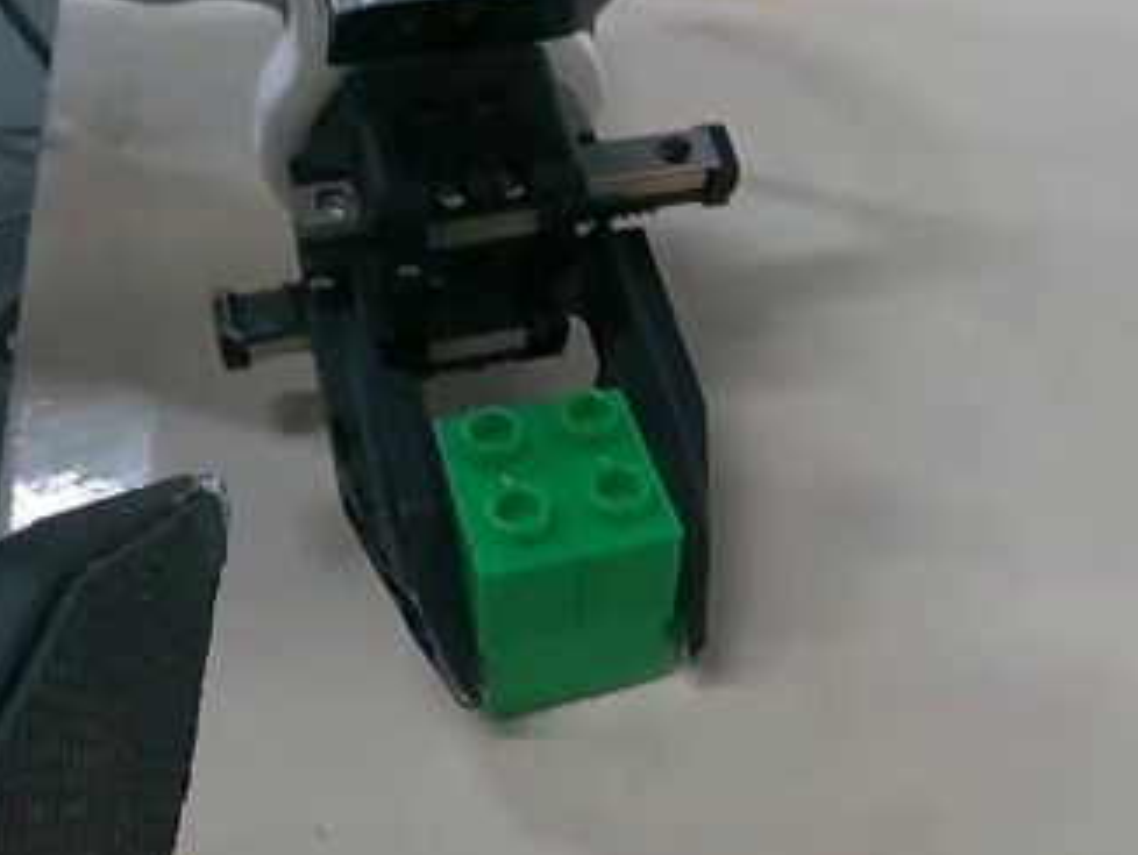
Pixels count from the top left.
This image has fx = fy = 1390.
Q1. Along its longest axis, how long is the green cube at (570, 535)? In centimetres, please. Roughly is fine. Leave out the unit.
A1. 4

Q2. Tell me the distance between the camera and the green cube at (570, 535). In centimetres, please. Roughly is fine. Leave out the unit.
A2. 19

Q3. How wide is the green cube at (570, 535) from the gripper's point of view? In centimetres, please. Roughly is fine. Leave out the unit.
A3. 3

